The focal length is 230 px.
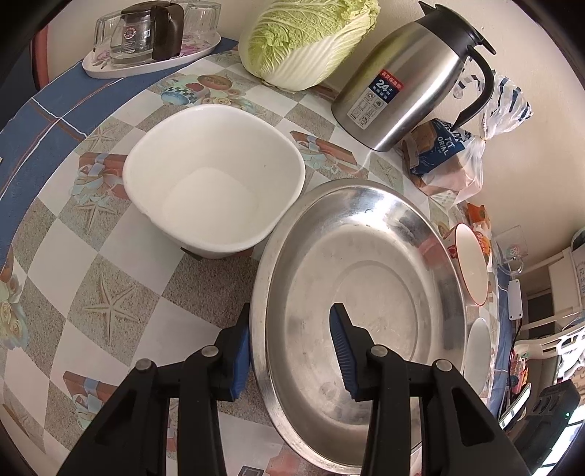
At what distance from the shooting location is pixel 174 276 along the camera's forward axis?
149 millimetres

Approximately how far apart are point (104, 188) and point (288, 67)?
255mm

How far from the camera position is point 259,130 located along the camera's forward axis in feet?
0.495

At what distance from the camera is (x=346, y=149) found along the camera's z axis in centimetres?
27.7

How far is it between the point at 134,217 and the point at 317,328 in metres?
0.167

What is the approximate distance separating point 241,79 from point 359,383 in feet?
1.198

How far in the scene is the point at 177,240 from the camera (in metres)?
0.103

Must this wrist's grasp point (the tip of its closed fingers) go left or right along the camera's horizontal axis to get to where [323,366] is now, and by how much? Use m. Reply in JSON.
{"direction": "right", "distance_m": 0.022}

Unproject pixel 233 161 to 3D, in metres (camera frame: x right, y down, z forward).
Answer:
(-0.051, -0.079, 0.182)

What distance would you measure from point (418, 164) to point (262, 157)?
10.85 inches

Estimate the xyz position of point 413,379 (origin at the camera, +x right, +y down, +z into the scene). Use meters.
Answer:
(0.046, 0.048, 0.065)

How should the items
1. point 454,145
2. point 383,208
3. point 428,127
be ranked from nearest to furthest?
point 383,208
point 454,145
point 428,127

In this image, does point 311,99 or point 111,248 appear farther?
point 311,99

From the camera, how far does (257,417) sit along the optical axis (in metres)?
0.136

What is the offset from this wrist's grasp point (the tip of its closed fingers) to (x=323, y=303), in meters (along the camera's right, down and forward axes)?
(0.023, 0.002, 0.026)

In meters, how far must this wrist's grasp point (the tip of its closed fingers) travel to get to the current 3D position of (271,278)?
0.032

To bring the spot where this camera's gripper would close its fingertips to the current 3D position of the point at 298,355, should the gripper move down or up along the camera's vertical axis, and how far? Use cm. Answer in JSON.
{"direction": "down", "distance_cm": 3.3}

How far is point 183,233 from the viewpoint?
10.3 cm

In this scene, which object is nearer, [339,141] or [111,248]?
[111,248]

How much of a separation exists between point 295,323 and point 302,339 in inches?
0.49

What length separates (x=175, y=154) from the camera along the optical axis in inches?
5.68

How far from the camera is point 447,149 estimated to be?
0.817ft

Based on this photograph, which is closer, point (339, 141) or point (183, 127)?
point (183, 127)

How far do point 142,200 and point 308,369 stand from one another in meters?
0.146

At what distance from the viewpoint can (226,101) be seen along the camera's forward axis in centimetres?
22.5

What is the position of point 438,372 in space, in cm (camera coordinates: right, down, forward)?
(5.6, 4.6, 6.3)

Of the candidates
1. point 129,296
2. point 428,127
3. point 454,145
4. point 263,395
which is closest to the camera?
point 263,395
